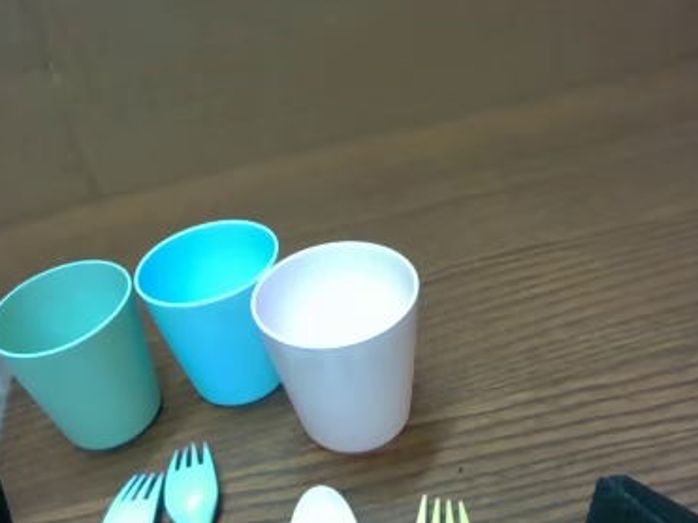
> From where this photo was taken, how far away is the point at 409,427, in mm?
312
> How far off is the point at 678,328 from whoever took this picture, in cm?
34.8
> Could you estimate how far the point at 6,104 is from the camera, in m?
0.528
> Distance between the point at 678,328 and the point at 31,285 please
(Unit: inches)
13.9
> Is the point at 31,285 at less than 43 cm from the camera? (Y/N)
Y
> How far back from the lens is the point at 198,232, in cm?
34.0
